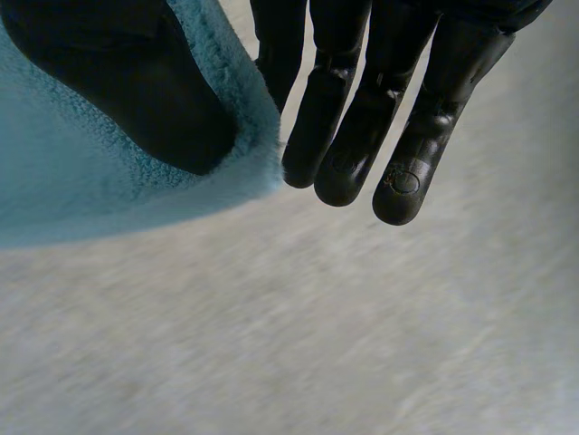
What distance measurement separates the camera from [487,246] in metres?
0.897

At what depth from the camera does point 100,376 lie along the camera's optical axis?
579 millimetres

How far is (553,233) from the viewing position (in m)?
0.990

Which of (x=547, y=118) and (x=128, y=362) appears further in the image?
(x=547, y=118)

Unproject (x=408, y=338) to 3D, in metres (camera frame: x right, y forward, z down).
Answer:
(0.287, 0.835, 0.291)

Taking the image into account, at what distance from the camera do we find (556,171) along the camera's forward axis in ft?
3.138

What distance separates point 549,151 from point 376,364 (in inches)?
28.32

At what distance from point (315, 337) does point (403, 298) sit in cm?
23.0

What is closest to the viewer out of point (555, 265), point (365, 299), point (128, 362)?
point (128, 362)

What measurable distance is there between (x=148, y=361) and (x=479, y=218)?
0.799 m

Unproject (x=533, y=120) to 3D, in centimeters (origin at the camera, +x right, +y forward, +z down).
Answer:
(62.9, 89.8, -23.8)

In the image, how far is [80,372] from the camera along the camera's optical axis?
0.567 metres

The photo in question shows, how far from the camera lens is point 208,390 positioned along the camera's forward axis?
0.656 m

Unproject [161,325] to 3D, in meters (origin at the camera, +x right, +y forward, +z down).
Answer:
(-0.214, 0.609, 0.190)

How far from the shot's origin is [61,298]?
544 millimetres

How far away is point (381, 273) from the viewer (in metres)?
0.781

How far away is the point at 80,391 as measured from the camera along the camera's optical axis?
56.9 centimetres

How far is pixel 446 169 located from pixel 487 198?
0.157m

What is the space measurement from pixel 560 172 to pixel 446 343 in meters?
0.565

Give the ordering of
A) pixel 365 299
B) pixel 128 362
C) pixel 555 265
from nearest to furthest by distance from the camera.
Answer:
pixel 128 362, pixel 365 299, pixel 555 265

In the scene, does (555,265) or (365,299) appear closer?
(365,299)

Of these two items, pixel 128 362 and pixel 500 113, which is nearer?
pixel 128 362

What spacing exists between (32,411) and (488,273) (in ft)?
3.261
